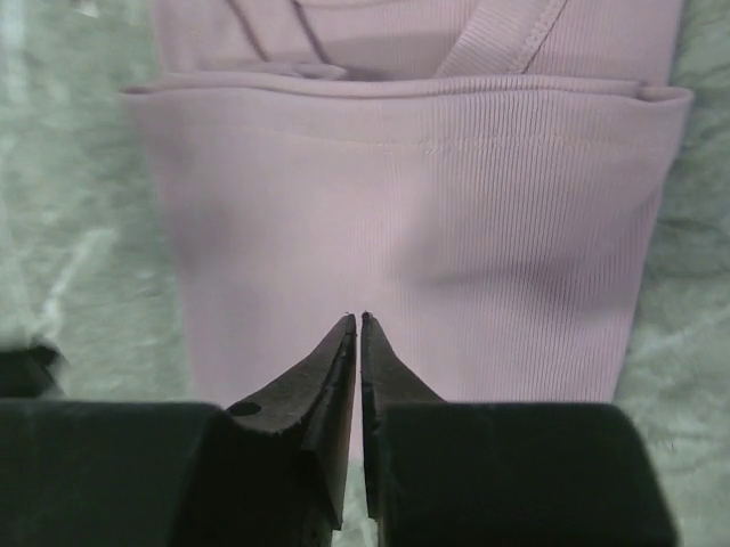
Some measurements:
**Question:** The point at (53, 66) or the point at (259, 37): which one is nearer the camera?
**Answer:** the point at (259, 37)

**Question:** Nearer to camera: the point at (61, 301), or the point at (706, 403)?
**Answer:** the point at (706, 403)

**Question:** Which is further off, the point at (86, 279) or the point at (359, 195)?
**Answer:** the point at (86, 279)

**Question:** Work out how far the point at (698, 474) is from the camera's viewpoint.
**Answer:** 18.8 centimetres

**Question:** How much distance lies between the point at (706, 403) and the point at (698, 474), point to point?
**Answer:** 3.6 centimetres

